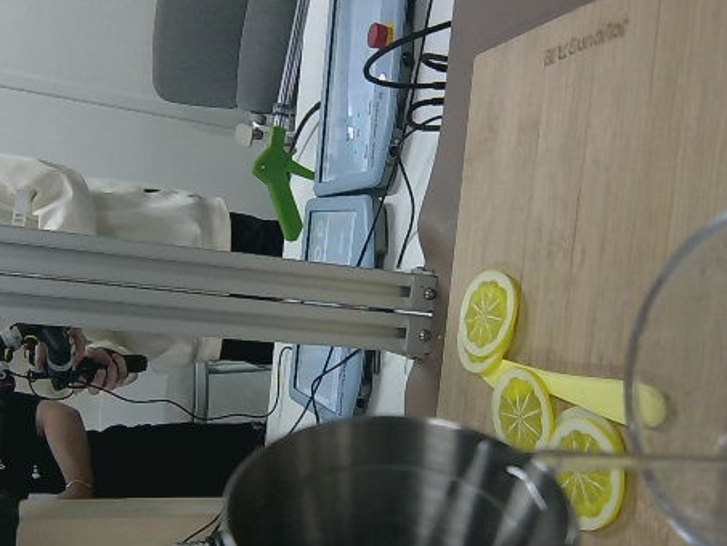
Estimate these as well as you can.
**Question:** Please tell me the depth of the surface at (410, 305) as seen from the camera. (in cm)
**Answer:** about 58.2 cm

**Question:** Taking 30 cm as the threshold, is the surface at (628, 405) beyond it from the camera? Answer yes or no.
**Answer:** no

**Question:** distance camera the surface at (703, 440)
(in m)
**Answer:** about 0.153 m

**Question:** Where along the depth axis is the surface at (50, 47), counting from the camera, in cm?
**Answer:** about 231.5 cm

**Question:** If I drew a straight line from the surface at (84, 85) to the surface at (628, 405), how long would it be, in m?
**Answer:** about 2.475 m

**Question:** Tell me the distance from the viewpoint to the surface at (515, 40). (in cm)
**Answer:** about 51.2 cm

